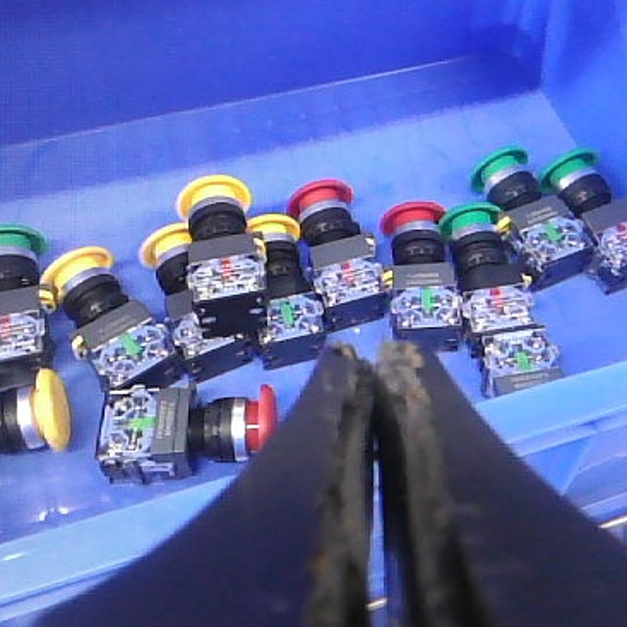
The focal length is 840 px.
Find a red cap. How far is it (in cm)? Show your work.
Pixel: (329, 187)
Edge pixels: (287, 204), (350, 187)
Size in the image = √((350 - 287)² + (204 - 187)²) = 65 px
Physical size ≈ 3.6 cm
Distance = focal length × physical size / size in the image = 840 × 3.6 / 65 = 46.5 cm
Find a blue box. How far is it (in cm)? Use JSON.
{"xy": [280, 14], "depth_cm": 49.2}
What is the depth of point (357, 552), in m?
0.082
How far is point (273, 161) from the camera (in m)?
0.512
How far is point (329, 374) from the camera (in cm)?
10.1
